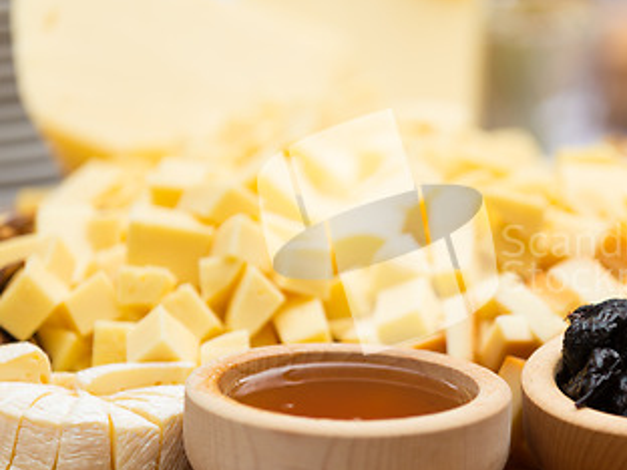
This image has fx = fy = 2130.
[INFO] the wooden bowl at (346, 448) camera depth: 60.7 cm.
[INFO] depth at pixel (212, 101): 96.7 cm.
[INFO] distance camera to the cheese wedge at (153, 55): 97.2 cm.
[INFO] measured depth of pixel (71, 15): 96.0 cm.
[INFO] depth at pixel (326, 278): 73.1 cm.
